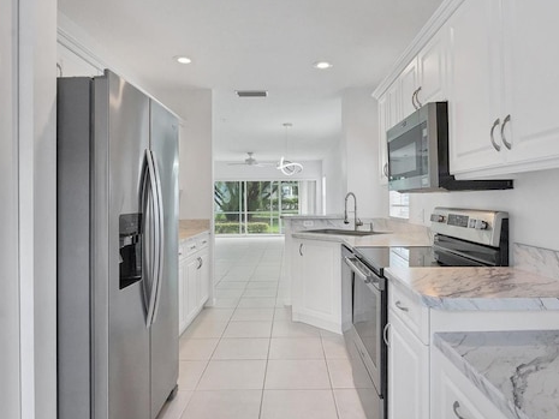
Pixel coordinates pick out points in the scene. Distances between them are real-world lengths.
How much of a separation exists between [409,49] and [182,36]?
1.77m

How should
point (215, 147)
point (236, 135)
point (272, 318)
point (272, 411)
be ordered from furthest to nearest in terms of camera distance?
point (215, 147), point (236, 135), point (272, 318), point (272, 411)

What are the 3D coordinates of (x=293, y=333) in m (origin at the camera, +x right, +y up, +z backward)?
(0.14, -1.17, -3.47)

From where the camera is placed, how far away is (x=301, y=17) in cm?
262

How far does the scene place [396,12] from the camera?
2537mm

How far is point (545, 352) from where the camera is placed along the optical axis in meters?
1.00

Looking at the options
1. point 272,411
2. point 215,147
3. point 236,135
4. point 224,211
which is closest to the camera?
point 272,411

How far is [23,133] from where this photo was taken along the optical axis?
56.4 inches

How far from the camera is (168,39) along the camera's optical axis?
3.00 meters

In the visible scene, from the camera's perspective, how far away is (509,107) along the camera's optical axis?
1.31 meters

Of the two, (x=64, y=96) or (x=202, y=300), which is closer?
(x=64, y=96)

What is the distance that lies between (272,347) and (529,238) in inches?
86.9

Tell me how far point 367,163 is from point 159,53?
2.52 meters

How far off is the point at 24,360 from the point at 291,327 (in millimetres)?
2523

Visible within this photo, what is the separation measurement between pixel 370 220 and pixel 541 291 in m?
3.00

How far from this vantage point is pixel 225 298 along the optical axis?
15.8 ft

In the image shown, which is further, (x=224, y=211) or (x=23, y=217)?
(x=224, y=211)

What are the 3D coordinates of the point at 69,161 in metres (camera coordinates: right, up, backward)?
(-0.89, 0.21, -1.59)

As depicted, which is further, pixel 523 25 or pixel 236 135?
pixel 236 135

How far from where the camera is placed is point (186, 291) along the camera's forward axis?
3438mm

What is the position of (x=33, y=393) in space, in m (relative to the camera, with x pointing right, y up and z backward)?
(-0.94, -0.70, -1.45)

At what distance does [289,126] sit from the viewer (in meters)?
6.61

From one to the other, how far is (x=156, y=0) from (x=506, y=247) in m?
2.56
